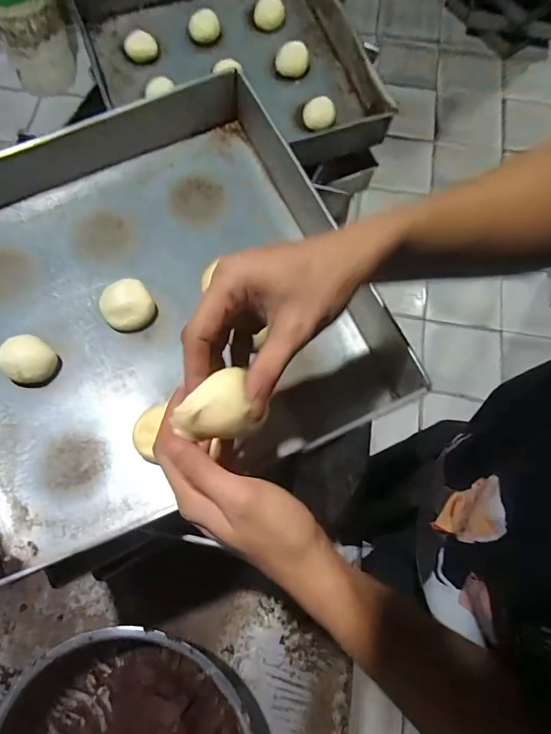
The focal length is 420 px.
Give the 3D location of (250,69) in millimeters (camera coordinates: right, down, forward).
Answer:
(-62, -543, 916)

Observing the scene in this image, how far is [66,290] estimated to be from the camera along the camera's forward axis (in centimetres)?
49.6

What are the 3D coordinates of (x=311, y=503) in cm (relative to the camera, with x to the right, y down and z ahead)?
(5.6, 23.9, 68.1)

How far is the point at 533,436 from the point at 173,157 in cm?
52.7

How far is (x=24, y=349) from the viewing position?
1.409ft

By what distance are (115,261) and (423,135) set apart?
2.280 m

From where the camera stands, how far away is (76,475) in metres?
0.402

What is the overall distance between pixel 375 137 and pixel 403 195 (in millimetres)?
1497

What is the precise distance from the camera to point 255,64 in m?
0.919

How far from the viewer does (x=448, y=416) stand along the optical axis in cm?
169.3

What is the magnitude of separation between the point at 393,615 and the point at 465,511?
0.113 m

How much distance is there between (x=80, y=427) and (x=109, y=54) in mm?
834

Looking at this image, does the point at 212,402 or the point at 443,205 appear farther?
the point at 443,205

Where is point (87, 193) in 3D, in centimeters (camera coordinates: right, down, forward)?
(-24.3, -20.8, 55.0)

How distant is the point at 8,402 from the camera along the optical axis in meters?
0.428

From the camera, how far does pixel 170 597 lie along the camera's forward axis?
2.104 ft

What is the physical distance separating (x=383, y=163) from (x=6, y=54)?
6.085 ft

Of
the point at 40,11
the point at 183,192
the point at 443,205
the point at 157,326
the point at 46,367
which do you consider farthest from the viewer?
the point at 40,11

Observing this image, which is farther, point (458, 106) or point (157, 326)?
point (458, 106)

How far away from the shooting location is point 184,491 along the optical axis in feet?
0.839

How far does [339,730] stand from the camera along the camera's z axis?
570 mm

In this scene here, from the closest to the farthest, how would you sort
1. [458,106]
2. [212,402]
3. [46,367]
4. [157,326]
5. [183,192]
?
1. [212,402]
2. [46,367]
3. [157,326]
4. [183,192]
5. [458,106]

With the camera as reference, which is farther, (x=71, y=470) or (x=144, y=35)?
(x=144, y=35)
